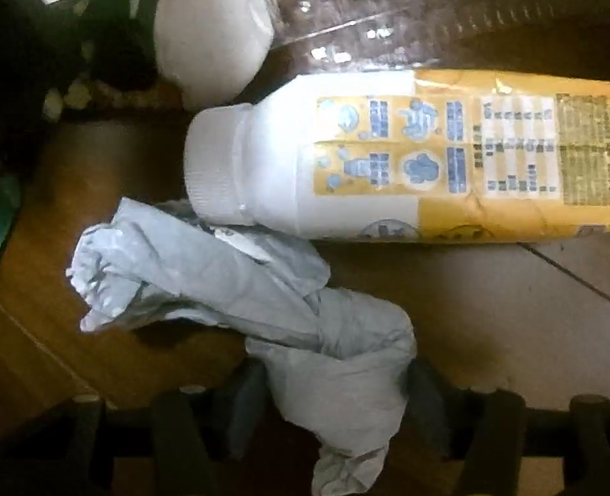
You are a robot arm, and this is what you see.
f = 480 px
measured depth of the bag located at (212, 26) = 0.150m.
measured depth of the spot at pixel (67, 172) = 0.203m.
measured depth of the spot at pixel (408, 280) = 0.174m.
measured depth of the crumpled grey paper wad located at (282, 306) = 0.148m.
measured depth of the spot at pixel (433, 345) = 0.172m.
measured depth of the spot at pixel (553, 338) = 0.164m.
